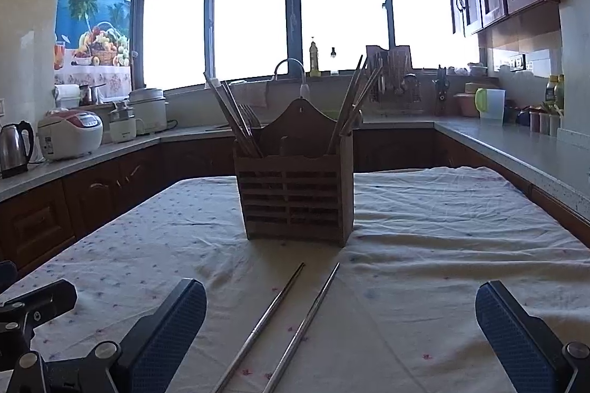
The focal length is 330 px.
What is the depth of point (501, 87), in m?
1.818
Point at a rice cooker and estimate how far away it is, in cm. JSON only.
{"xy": [72, 133], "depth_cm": 102.2}
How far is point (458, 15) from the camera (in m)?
1.666
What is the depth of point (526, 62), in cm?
142.8
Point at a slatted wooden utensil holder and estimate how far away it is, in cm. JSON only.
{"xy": [295, 193], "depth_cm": 40.6}
